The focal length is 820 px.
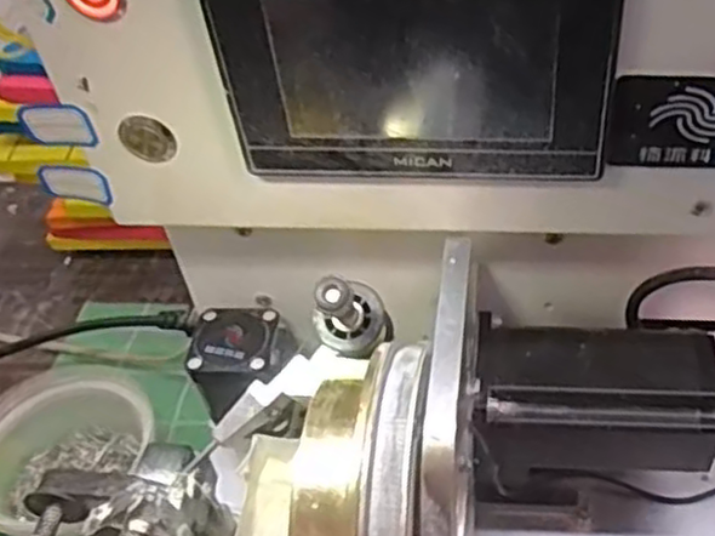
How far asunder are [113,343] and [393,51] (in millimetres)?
377

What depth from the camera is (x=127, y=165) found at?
0.35 m

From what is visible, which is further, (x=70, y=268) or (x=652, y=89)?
(x=70, y=268)

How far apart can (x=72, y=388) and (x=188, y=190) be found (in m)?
0.22

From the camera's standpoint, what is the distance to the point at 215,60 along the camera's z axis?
0.994 feet

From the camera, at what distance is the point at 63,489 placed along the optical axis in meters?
0.35

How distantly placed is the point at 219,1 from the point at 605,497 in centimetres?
32.0

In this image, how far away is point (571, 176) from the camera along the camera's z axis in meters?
0.31

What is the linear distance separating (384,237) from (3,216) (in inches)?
16.71

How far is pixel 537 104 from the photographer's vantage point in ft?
0.95

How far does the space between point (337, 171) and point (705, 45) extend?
14.3cm

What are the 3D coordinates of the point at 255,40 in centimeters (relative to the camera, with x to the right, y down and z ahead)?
(-3.3, -7.7, 29.2)

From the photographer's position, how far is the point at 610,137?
0.29 metres

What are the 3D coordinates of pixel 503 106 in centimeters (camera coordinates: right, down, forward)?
(5.3, -5.8, 29.2)

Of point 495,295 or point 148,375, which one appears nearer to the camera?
point 495,295

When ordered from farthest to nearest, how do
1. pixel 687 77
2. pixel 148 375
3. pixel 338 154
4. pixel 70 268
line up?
pixel 70 268, pixel 148 375, pixel 338 154, pixel 687 77

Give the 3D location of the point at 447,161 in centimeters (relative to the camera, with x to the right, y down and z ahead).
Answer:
(3.6, -4.0, 31.4)

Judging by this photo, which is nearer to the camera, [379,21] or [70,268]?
[379,21]

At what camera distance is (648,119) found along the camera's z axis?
0.29 meters

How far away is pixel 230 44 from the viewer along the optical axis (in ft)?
0.97

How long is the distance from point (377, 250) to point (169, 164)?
0.380 ft

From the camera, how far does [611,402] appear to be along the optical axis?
0.36 m

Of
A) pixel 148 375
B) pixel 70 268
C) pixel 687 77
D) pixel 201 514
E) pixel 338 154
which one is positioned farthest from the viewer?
pixel 70 268
